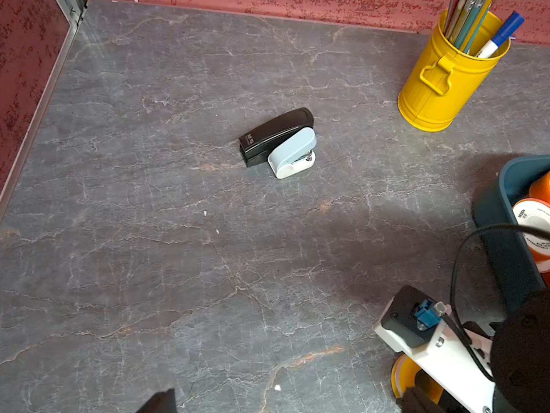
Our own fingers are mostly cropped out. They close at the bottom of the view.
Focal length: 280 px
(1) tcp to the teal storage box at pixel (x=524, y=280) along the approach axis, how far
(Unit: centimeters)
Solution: 19.6
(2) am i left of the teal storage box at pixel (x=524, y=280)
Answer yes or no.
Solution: Yes.
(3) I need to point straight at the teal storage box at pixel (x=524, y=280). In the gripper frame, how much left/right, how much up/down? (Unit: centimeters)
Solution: right by 26.2 / down by 8.4
